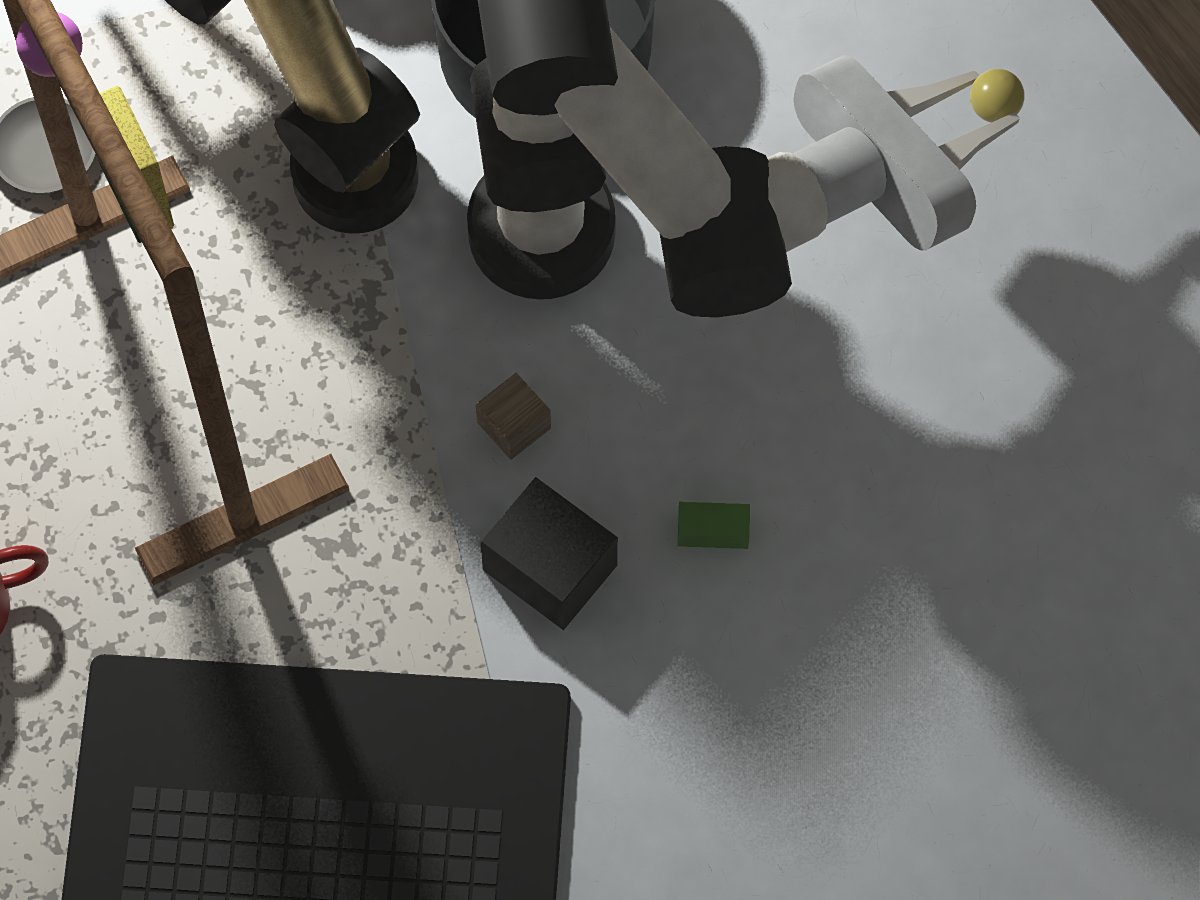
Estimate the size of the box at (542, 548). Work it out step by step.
True size ≈ 8.9 cm
Endpoints: (501, 517), (597, 589)
Size in the image = √((597 - 501)² + (589 - 517)²) = 120 px
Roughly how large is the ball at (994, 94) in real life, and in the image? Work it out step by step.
True size ≈ 3.9 cm
Endpoints: (971, 102), (1022, 85)
Size in the image = √((1022 - 971)² + (102 - 85)²) = 54 px
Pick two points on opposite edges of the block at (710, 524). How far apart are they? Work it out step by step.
True size ≈ 5.2 cm
Endpoints: (678, 524), (749, 526)
Size in the image = √((749 - 678)² + (526 - 524)²) = 71 px
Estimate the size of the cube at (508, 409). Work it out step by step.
True size ≈ 4.8 cm
Endpoints: (493, 390), (533, 440)
Size in the image = √((533 - 493)² + (440 - 390)²) = 64 px
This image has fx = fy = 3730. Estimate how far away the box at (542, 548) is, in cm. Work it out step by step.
Distance = focal length × true size / size in the image = 3730 × 8.9 / 120 = 276.6 cm
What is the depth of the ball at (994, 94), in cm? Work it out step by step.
Distance = focal length × true size / size in the image = 3730 × 3.9 / 54 = 269.4 cm
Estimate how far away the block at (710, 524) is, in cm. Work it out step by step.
Distance = focal length × true size / size in the image = 3730 × 5.2 / 71 = 273.2 cm
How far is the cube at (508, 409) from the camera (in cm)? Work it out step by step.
Distance = focal length × true size / size in the image = 3730 × 4.8 / 64 = 279.8 cm
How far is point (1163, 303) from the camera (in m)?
2.811
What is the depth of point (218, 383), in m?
2.484
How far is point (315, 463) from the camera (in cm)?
275.1
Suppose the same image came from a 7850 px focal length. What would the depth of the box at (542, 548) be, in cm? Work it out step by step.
Distance = focal length × true size / size in the image = 7850 × 8.9 / 120 = 582.2 cm
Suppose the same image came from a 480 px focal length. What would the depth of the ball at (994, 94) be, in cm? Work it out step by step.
Distance = focal length × true size / size in the image = 480 × 3.9 / 54 = 34.7 cm
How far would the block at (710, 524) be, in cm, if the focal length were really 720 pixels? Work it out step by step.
Distance = focal length × true size / size in the image = 720 × 5.2 / 71 = 52.7 cm
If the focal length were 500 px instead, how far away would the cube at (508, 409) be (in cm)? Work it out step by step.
Distance = focal length × true size / size in the image = 500 × 4.8 / 64 = 37.5 cm
